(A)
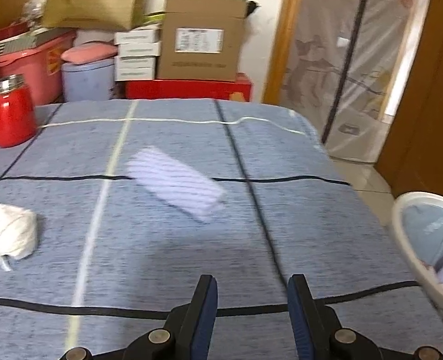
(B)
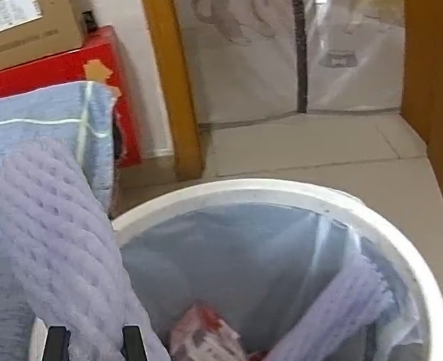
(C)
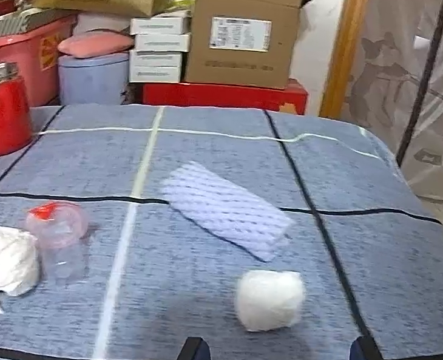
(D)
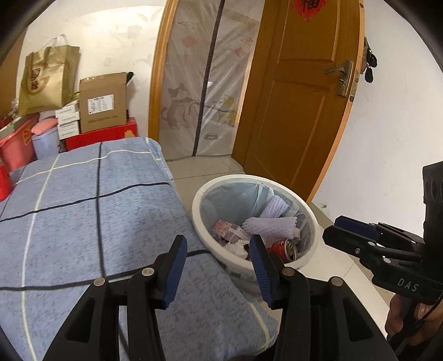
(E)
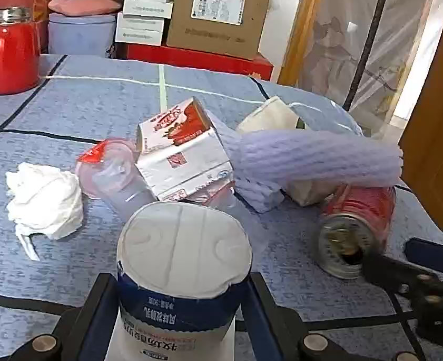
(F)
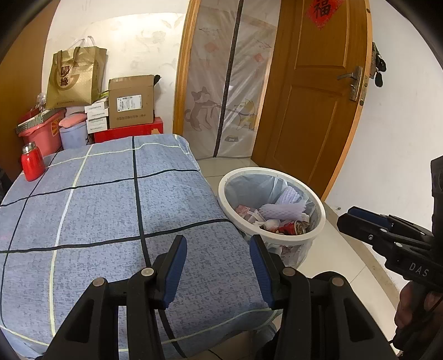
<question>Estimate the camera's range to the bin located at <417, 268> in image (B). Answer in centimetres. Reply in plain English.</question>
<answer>23.9cm or so.</answer>
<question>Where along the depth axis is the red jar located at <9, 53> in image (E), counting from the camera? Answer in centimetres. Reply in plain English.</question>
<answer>Close to 28.9cm.</answer>
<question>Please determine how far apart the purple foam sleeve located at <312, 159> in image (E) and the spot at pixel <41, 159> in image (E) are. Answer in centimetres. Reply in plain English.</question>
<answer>Roughly 19.9cm in a straight line.</answer>
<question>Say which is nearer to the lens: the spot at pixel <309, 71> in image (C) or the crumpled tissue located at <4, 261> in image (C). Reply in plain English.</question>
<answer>The crumpled tissue located at <4, 261> in image (C) sits closer.</answer>
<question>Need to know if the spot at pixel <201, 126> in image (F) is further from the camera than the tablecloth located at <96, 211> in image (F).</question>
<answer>Yep.</answer>
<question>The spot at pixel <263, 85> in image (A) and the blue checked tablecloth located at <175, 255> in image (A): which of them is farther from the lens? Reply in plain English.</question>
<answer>That's the spot at pixel <263, 85> in image (A).</answer>
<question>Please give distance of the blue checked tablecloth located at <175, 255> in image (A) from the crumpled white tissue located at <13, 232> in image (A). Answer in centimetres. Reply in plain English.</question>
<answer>It's about 14.0cm.</answer>
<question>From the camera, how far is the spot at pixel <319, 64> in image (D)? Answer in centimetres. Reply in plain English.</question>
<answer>The depth is 53.0cm.</answer>
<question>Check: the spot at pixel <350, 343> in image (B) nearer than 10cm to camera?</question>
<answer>Nope.</answer>
